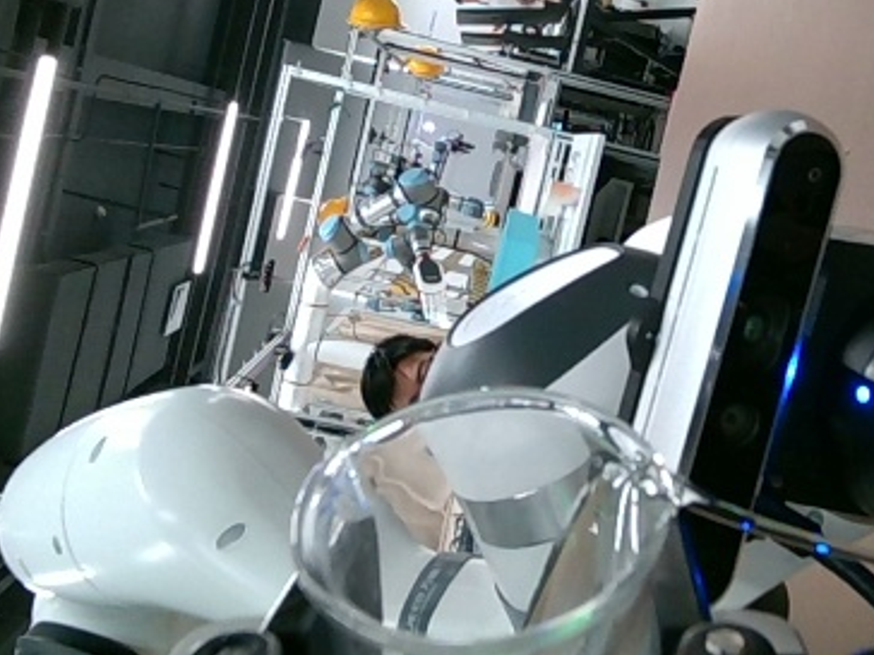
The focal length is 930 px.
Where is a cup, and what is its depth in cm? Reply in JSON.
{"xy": [479, 541], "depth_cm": 15.5}
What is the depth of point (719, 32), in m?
1.275
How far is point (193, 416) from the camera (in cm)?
44.9
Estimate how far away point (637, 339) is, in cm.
23.5
